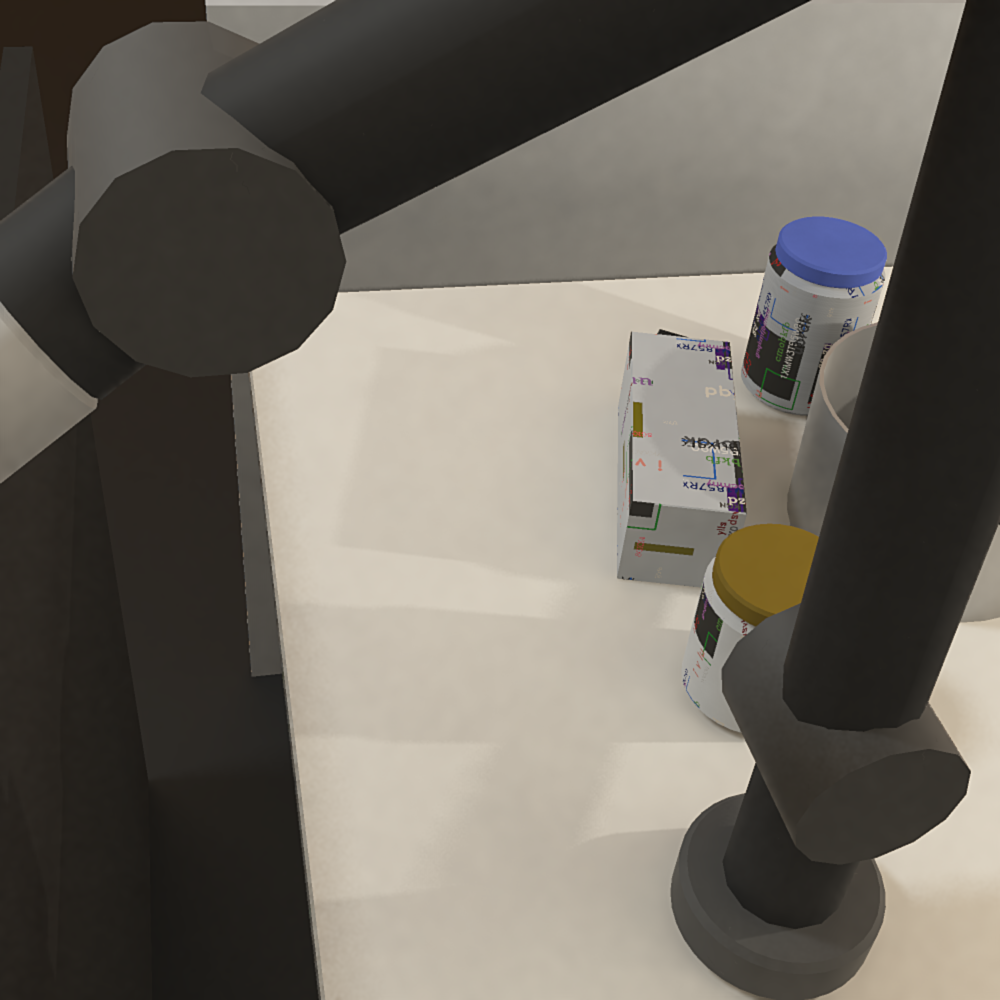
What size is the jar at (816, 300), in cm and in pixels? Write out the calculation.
Real span ≈ 15.5 cm
Edge pixels: (785, 412), (840, 219)
Span in the image = √((840 - 785)² + (412 - 219)²) = 201 px
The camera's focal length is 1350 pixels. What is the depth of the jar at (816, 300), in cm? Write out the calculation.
Distance from the camera = focal length · real span / span in the image = 1350 · 15.5 / 201 = 104.1 cm
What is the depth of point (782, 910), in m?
0.687
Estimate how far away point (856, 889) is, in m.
0.716
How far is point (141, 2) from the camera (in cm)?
319.8
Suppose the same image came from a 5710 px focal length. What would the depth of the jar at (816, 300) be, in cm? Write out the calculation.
Distance from the camera = focal length · real span / span in the image = 5710 · 15.5 / 201 = 440.3 cm
